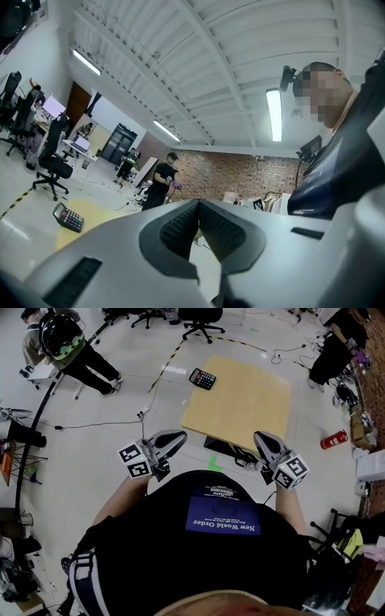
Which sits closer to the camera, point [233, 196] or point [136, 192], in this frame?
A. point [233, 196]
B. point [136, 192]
A
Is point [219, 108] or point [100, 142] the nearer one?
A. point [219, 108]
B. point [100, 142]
A
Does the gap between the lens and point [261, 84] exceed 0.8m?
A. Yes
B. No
A
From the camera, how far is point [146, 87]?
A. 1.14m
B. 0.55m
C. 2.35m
C
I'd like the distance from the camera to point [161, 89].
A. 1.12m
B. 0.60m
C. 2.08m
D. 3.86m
C
